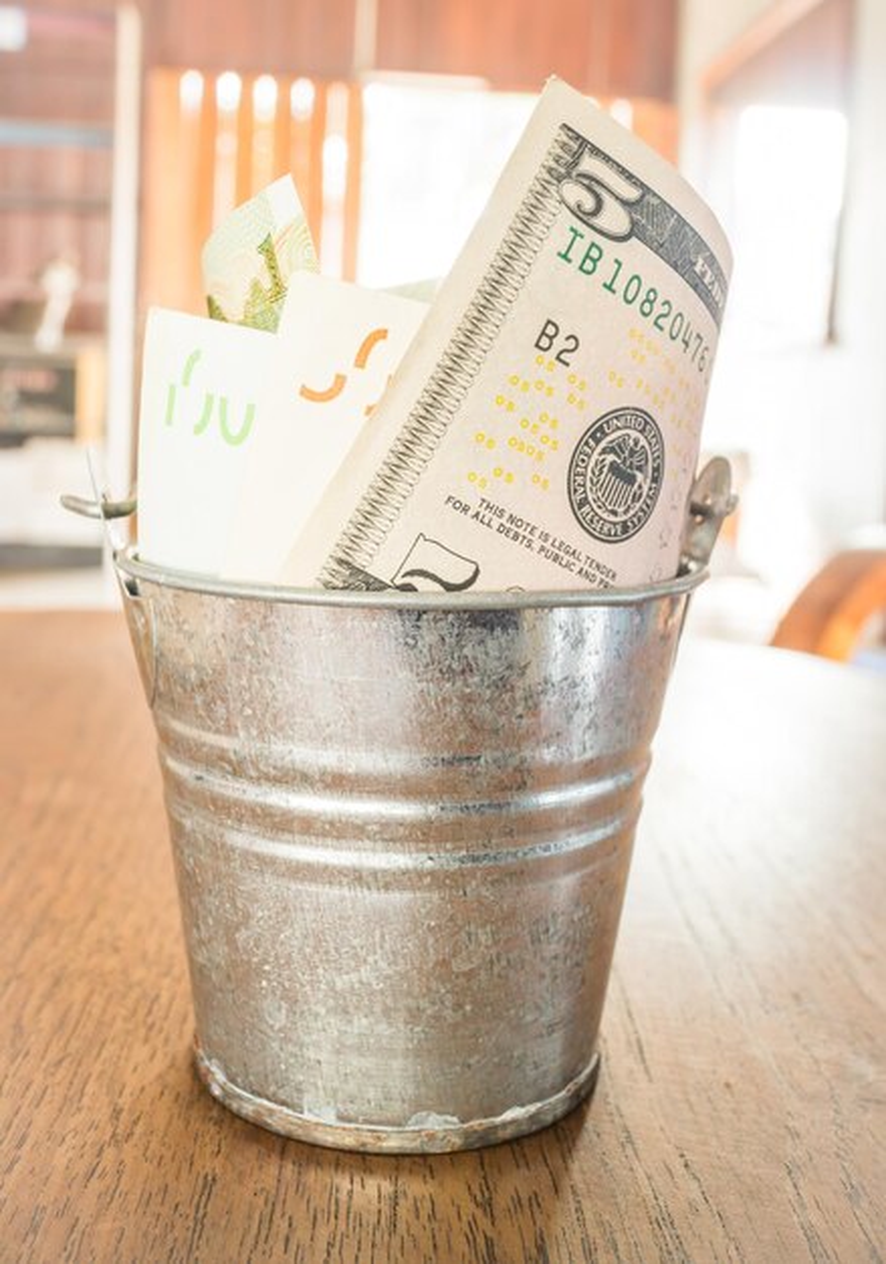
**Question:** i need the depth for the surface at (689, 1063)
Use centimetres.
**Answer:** 30.5 centimetres

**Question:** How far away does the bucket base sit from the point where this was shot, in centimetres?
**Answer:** 27.8 centimetres

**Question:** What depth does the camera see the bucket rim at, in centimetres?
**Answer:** 26.1 centimetres

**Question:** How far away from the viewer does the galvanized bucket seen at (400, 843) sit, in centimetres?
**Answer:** 27.5 centimetres

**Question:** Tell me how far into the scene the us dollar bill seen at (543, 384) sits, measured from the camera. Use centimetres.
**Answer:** 26.4 centimetres

